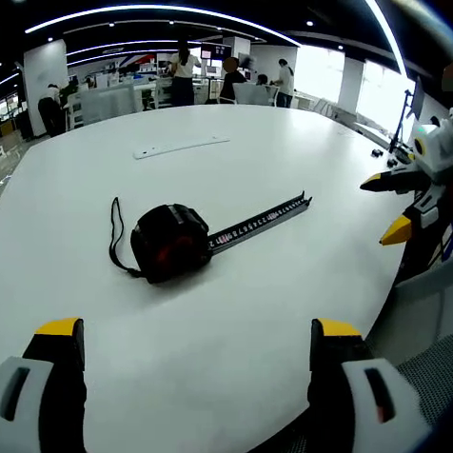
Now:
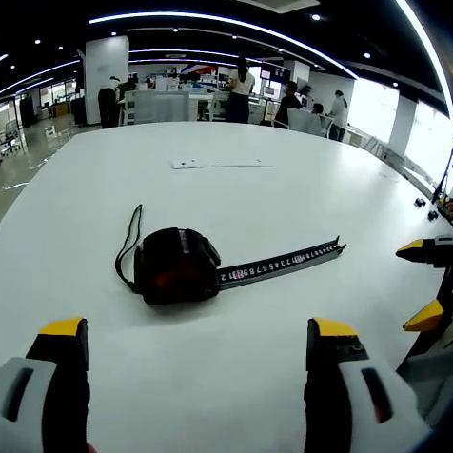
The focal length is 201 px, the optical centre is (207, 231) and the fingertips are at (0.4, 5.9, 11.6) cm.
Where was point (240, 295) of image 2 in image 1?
[230, 256]
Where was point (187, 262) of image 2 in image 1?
[183, 231]
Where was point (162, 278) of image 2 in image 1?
[163, 252]
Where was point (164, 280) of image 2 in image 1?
[165, 254]
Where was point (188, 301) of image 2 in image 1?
[187, 271]
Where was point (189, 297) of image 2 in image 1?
[188, 267]
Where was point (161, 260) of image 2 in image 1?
[159, 236]
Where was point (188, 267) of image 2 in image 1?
[185, 236]
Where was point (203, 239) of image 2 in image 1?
[190, 210]
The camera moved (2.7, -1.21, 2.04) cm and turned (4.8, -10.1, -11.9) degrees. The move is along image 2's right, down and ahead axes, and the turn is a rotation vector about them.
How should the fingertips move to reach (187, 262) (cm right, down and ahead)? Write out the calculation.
In image 1: (183, 231)
Lens distortion: small
Without the rotation = (183, 231) rotated by (-4.8, 10.1, 11.9) degrees = (217, 246)
Disparity in x = 217 - 187 = 30 px
Pixels from centre = 217 - 207 = 10 px
Depth = (focal length * move right - pixels from centre * move ahead) / disparity = (201 * 2.7 - 10 * 2.04) / 30 = (542.7 - 20.4) / 30 = 522.3 / 30 = 17.4 cm
Right of the camera = (x - centre x) * depth / focal length = (187 - 207) * 17.4 / 201 = -1.7 cm
Down from the camera = (y - centre y) * depth / focal length = (262 - 231) * 17.4 / 201 = 2.7 cm
Offset = (right, down, depth) - fingertips = (-1.7, 2.7, 17.4) - (0.4, 5.9, 11.6) = (-2.1, -3.2, 5.8) cm
Between the fingers? no
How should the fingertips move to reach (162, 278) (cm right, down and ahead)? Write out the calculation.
In image 1: (163, 252)
Lens distortion: small
Without the rotation = (163, 252) rotated by (-4.8, 10.1, 11.9) degrees = (194, 263)
Disparity in x = 194 - 162 = 32 px
Pixels from centre = 194 - 207 = -13 px
Depth = (focal length * move right - pixels from centre * move ahead) / disparity = (201 * 2.7 - (-13) * 2.04) / 32 = (542.7 - (-26.52)) / 32 = 569.22 / 32 = 17.8 cm
Right of the camera ≈ -4.1 cm
Down from the camera ≈ 4.3 cm
Offset = (right, down, depth) - fingertips = (-4.1, 4.3, 17.8) - (0.4, 5.9, 11.6) = (-4.5, -1.6, 6.2) cm
Between the fingers? no
